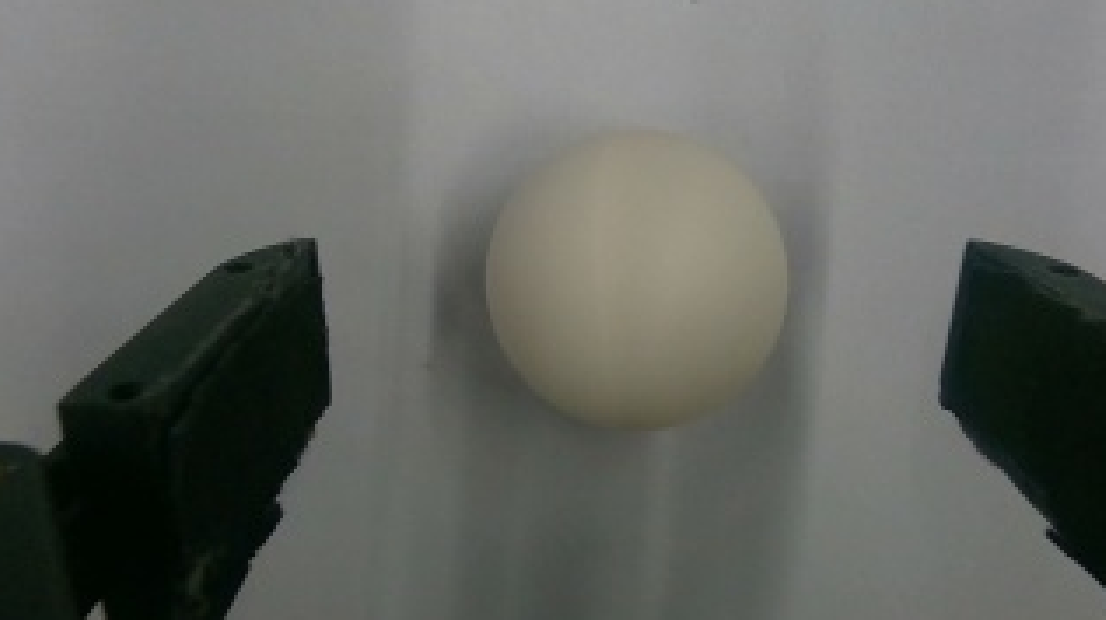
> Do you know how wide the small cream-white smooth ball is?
About 39 millimeters.
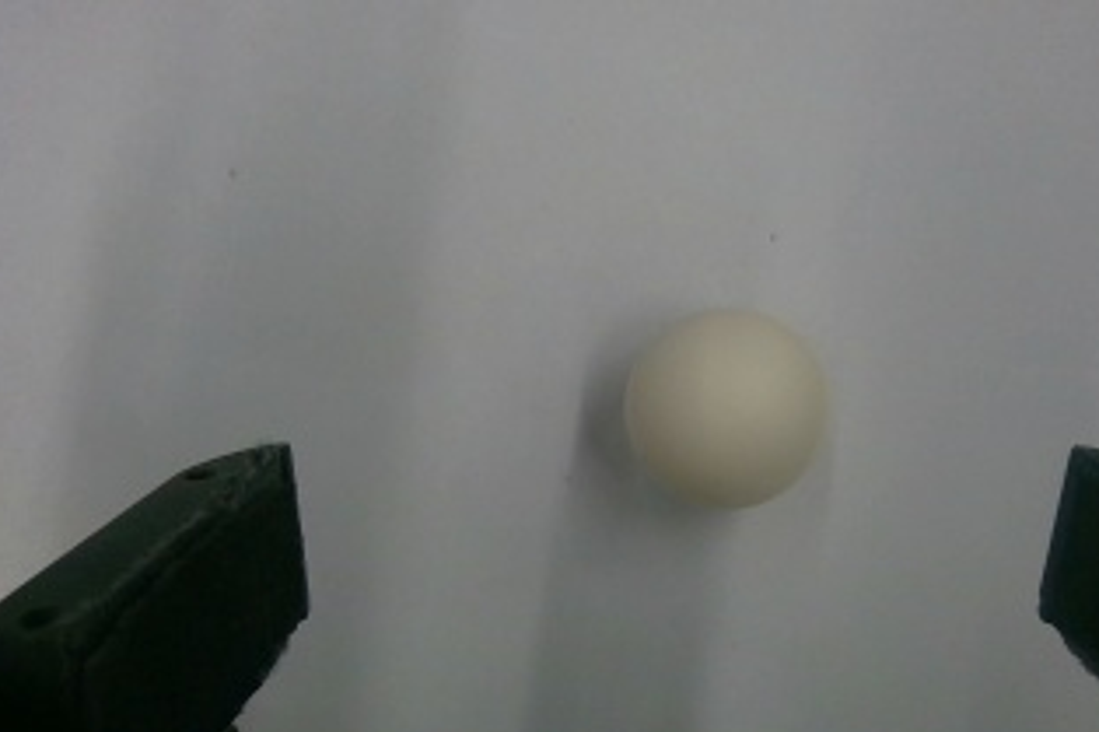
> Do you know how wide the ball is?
About 39 millimeters.
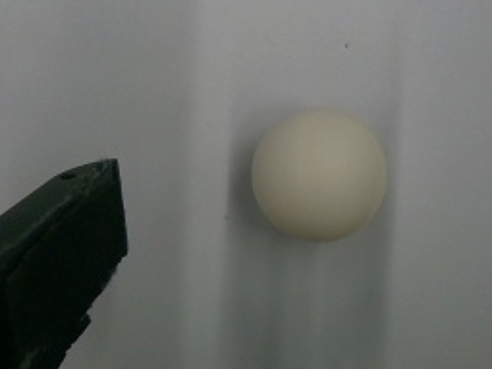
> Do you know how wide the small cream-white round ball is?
About 40 millimeters.
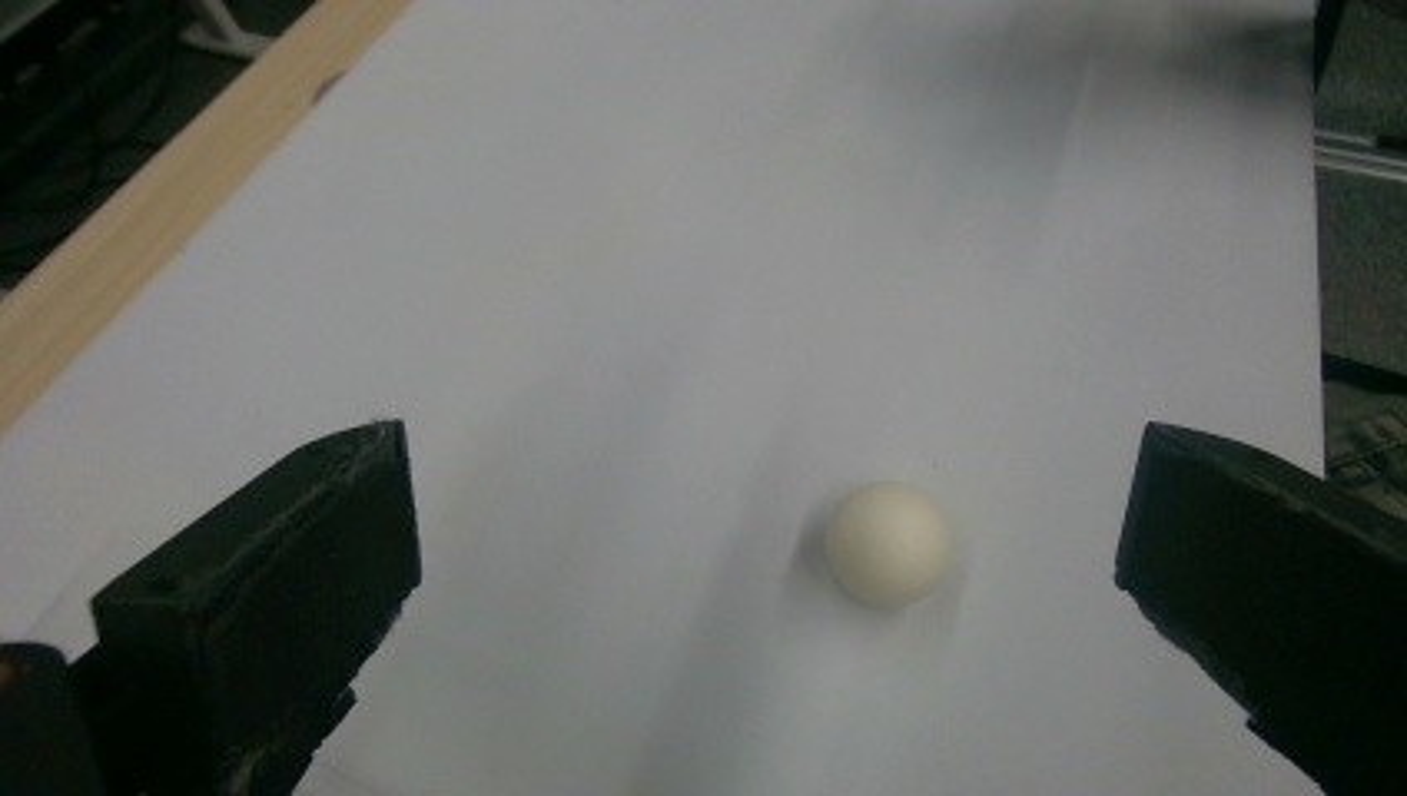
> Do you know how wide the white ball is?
About 38 millimeters.
